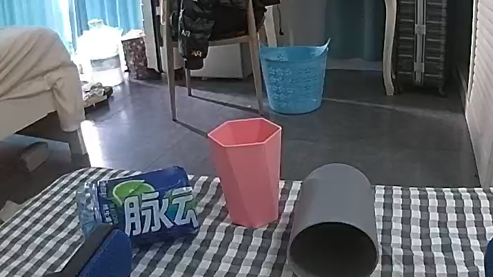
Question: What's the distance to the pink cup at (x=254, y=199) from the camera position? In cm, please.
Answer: Approx. 39.8 centimetres

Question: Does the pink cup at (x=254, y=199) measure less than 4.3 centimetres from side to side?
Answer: No

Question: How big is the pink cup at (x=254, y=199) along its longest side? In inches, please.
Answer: Approx. 4.3 inches

